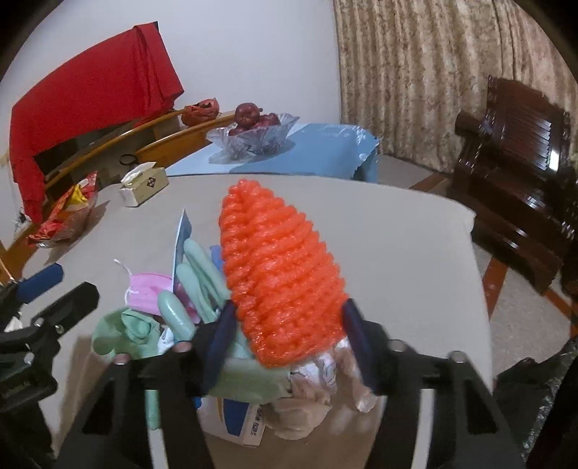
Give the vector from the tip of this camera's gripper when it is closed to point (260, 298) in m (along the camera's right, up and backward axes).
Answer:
(-0.014, 0.013, 0.029)

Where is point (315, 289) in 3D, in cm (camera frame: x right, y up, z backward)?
(1.3, -2.1, -10.7)

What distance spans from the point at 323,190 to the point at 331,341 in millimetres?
296

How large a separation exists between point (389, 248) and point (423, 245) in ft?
0.155

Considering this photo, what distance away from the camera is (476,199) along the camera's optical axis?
77.9 cm

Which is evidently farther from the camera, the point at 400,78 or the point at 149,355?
the point at 400,78

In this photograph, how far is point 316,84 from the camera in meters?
1.758

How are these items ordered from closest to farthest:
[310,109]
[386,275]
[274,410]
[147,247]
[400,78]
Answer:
[274,410], [386,275], [147,247], [400,78], [310,109]

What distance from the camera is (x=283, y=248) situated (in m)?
0.108

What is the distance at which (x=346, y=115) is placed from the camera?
2077 mm

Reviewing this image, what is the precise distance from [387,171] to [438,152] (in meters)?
0.561

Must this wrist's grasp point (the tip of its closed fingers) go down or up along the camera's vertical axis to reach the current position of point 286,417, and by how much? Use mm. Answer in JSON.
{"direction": "down", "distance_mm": 63}

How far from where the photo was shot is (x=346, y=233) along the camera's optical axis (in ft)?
0.890

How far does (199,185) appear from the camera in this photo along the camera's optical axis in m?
0.467

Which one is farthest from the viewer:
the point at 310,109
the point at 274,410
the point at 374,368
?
the point at 310,109

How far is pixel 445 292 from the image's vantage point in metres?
0.183

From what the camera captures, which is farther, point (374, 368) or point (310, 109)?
point (310, 109)

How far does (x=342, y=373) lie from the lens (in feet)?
0.475

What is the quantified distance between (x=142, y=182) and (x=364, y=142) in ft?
2.533

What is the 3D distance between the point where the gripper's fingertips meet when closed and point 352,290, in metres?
0.097

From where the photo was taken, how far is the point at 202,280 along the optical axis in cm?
14.1

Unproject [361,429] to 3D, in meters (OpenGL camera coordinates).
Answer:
(0.050, -0.127, -0.109)

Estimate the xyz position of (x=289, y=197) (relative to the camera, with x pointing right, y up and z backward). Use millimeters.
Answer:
(1, 80, -358)

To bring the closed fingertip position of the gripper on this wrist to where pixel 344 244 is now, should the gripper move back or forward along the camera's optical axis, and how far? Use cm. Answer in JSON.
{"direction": "forward", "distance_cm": 12.7}

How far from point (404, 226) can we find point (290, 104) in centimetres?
193.2

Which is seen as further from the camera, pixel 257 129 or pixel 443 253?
pixel 257 129

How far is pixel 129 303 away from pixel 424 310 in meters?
0.277
